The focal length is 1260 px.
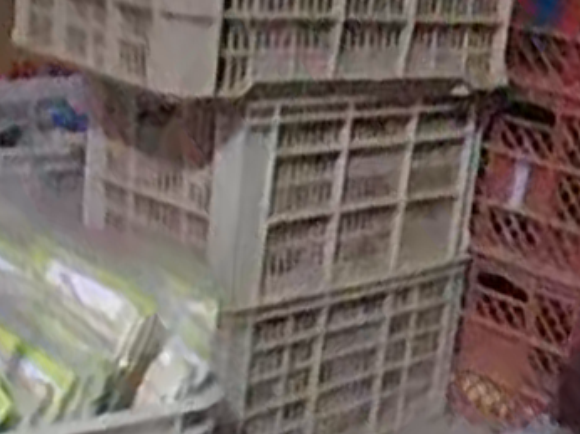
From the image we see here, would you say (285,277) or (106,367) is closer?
(106,367)

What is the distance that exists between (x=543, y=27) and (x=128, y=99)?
1.626 ft

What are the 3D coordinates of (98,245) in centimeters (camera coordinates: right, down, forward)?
(-19.7, 2.9, 131.9)

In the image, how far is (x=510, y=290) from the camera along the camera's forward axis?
1.579 m

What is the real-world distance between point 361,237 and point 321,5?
30.3cm

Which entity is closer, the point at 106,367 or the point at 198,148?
the point at 106,367

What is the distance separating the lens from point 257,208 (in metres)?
1.337

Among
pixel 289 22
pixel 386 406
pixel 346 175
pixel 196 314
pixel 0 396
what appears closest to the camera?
pixel 0 396

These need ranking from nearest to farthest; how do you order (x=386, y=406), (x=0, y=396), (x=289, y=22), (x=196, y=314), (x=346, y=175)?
(x=0, y=396)
(x=196, y=314)
(x=289, y=22)
(x=346, y=175)
(x=386, y=406)

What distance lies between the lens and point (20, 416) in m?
0.846

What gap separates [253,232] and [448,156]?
0.325 metres

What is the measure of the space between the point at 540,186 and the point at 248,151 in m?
0.438

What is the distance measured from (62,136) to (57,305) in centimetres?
102.6

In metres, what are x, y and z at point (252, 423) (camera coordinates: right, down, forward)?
(-0.042, 0.230, 1.418)

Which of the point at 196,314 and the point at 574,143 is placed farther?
the point at 574,143

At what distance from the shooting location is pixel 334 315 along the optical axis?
4.837 ft

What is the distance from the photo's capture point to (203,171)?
1.342 metres

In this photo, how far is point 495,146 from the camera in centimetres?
155.7

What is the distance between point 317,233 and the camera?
1420mm

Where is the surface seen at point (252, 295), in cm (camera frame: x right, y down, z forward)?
(-4.0, 8.4, 135.3)

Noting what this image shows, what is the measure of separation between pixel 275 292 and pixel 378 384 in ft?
0.803

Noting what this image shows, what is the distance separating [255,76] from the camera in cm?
128.3

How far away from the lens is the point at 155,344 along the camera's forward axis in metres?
0.928
